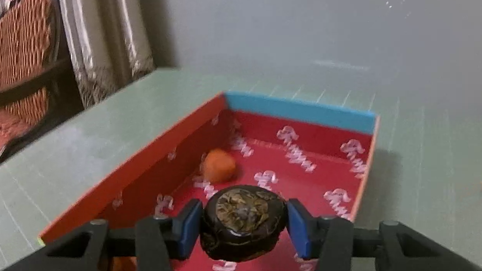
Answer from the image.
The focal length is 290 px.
- the dark wrinkled fruit near 243,218 depth (from camera) (cm): 11.7
- width across the dark wrinkled fruit near 243,218 (cm): 3.6
